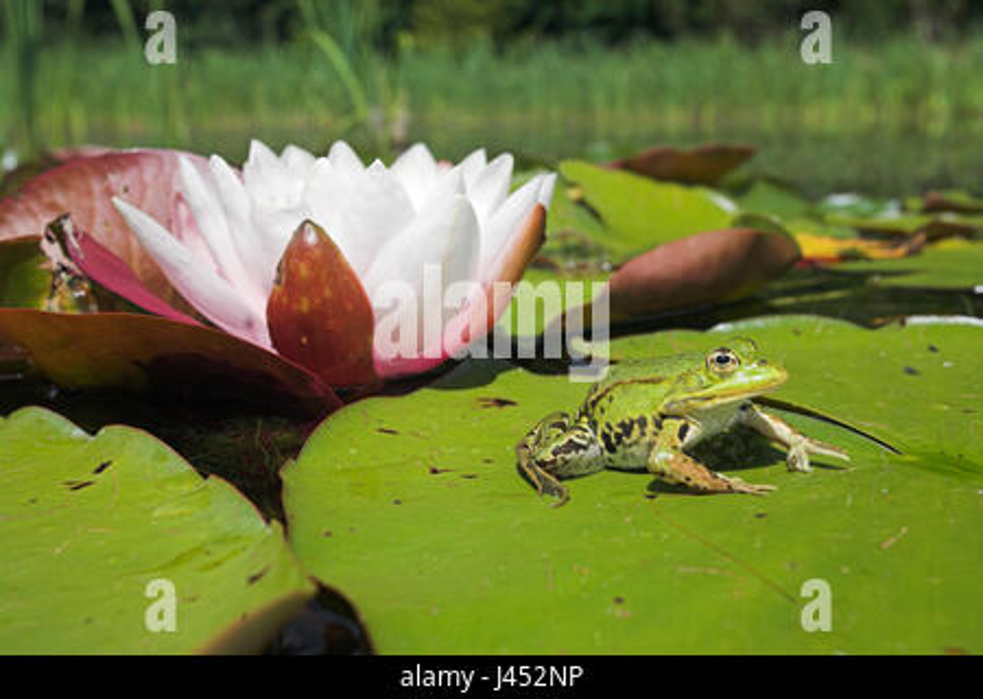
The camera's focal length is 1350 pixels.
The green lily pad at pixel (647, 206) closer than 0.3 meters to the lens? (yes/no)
no
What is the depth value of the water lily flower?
0.338 meters
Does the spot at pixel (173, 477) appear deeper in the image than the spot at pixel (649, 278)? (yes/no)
no
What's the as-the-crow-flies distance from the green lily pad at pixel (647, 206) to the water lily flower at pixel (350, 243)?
0.229 meters
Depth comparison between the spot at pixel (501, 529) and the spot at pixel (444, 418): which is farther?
the spot at pixel (444, 418)
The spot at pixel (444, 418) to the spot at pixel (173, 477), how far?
0.069 meters
